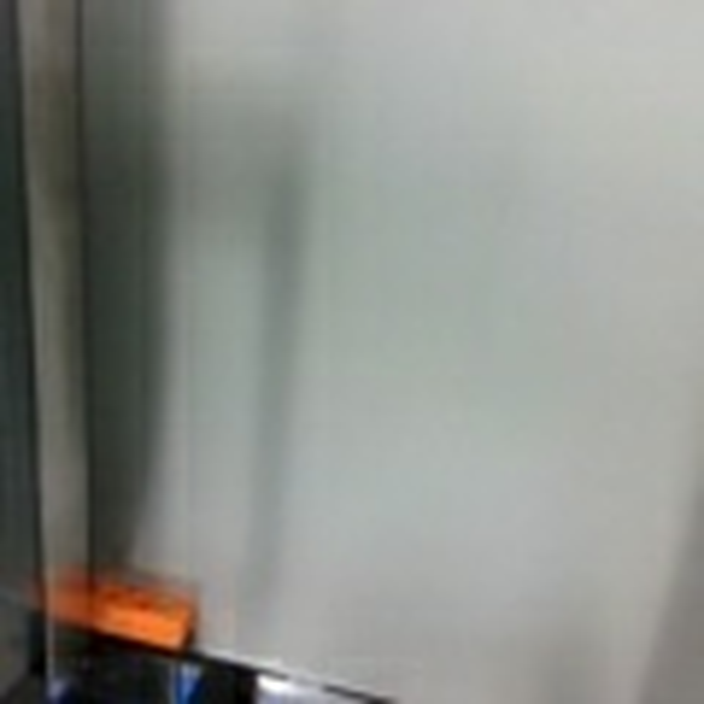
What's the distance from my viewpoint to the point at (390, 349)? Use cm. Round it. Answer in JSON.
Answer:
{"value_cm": 33}
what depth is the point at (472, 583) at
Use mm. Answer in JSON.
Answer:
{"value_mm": 361}
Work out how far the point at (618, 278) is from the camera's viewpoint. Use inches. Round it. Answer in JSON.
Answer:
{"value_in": 12}
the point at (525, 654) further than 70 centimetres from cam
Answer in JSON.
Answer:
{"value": false}
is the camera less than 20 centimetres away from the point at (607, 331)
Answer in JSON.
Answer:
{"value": false}
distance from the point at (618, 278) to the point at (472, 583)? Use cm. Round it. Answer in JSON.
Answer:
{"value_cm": 14}
